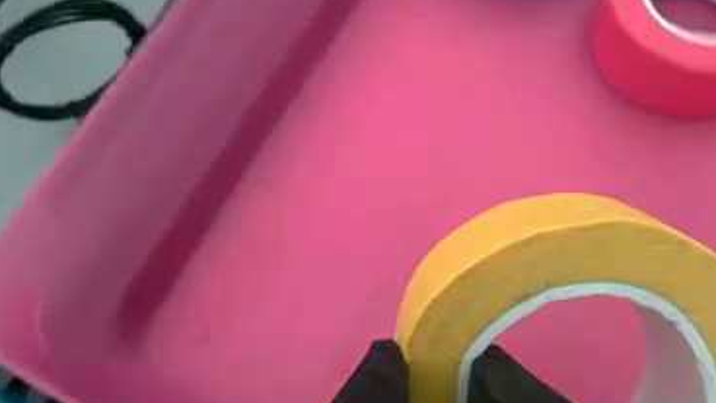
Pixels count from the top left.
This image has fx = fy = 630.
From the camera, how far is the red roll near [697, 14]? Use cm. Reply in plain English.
Measured from the camera, the red roll near [697, 14] is 20.3 centimeters away.
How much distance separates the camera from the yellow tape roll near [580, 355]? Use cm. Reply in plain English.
The yellow tape roll near [580, 355] has a depth from the camera of 16.8 centimeters.
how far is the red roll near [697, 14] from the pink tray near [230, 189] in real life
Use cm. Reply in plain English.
distance from the pink tray near [230, 189] to the red roll near [697, 14] is roughly 15.8 centimeters
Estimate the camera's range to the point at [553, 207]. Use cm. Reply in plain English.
The point at [553, 207] lies at roughly 9.5 centimeters from the camera.
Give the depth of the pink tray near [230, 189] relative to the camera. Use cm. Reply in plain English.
Measured from the camera, the pink tray near [230, 189] is 19.8 centimeters away.
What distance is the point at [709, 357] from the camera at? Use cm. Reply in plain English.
The depth of the point at [709, 357] is 9.0 centimeters.
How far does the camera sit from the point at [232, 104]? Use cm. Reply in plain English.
The estimated depth of the point at [232, 104] from the camera is 18.8 centimeters.
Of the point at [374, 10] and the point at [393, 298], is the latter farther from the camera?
no
